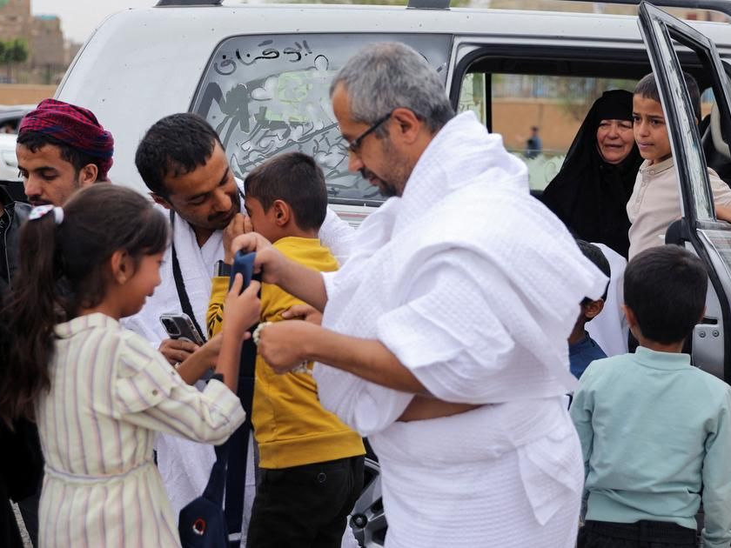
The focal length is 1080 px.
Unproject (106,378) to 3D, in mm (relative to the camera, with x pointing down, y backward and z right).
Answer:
(223, -2287, -550)

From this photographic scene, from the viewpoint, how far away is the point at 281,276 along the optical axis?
2.54 meters

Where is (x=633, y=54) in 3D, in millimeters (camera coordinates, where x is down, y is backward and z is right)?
(-812, -4041, 987)

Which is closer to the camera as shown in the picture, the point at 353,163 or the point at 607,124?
the point at 353,163

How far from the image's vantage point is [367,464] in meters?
3.79

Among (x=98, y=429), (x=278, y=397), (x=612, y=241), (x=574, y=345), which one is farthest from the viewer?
(x=612, y=241)

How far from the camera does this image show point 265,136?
3.81m

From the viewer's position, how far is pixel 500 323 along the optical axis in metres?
2.08

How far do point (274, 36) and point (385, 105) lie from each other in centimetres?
176

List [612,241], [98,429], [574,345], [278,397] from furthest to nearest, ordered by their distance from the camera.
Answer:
1. [612,241]
2. [574,345]
3. [278,397]
4. [98,429]

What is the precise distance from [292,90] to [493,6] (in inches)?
38.8

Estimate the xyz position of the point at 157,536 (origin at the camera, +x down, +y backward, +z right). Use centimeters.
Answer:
(58, -237, -46)

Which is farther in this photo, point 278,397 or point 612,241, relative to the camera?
point 612,241

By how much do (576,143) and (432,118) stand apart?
3035 mm

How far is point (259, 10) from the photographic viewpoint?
154 inches

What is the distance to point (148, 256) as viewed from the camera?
238cm

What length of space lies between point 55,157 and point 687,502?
2029 millimetres

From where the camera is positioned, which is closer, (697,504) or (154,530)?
(154,530)

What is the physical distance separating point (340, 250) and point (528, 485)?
42.3 inches

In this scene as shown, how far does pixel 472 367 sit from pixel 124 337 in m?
0.76

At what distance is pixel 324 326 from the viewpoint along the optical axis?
2313 millimetres

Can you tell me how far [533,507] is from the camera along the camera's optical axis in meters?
2.27

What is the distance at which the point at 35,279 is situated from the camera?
232 centimetres
